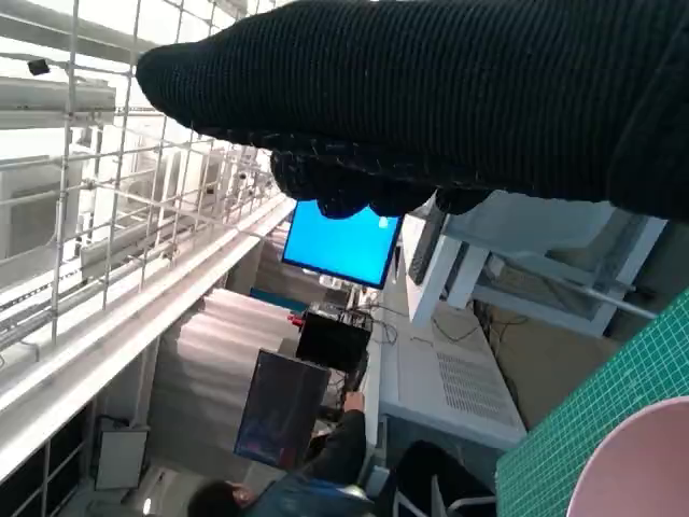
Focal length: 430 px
<question>How far is the spot at (582, 93) from me, looking through this camera? (Unit: cm)</question>
<answer>5.6 centimetres</answer>
<question>If you measured straight from the spot at (435, 108) to the spot at (641, 86) with a ruler, what would you get? (Unit: cm)</question>
<answer>2.5 centimetres</answer>
<question>Measure how far the spot at (435, 140) and the spot at (532, 139) are from each other. (Unit: cm)</question>
<answer>1.3 centimetres</answer>
<question>Camera distance of the spot at (454, 136)? (Unit: cm)</question>
<answer>6.3 centimetres</answer>
<question>Depth to the spot at (532, 139), please. (Unit: cm)</question>
<answer>6.0 centimetres</answer>
